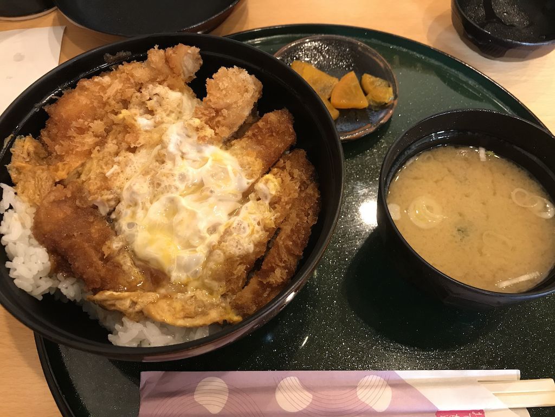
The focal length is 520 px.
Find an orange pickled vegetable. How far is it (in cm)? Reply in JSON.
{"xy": [315, 77], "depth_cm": 32.4}
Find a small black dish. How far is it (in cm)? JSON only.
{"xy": [339, 65], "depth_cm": 34.0}
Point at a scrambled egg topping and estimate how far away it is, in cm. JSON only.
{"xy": [188, 202], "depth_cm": 24.6}
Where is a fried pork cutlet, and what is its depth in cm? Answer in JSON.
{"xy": [148, 149], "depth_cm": 26.1}
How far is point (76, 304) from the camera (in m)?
0.24
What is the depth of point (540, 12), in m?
0.36
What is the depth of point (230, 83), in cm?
26.5
